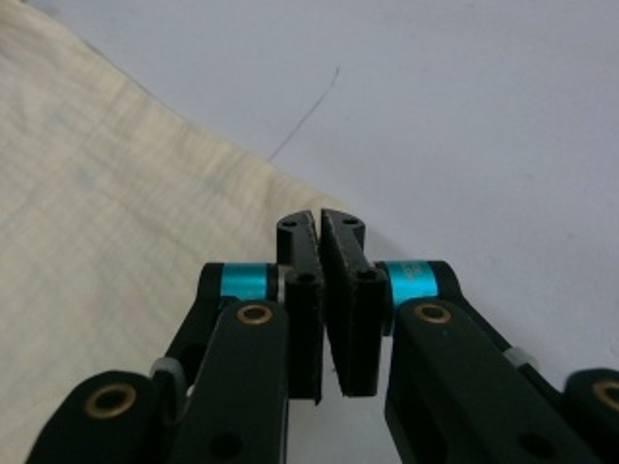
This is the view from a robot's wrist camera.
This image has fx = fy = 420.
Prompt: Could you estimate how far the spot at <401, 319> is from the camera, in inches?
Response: 2.8 inches or so.

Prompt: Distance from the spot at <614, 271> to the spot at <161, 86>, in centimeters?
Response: Looks like 19.7 centimeters.

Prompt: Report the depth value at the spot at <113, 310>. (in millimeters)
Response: It's 150 millimeters away.

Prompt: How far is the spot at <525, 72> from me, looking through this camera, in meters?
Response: Approximately 0.168 meters.

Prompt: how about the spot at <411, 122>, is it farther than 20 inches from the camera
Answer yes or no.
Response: no

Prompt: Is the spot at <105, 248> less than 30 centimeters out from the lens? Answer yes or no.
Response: yes

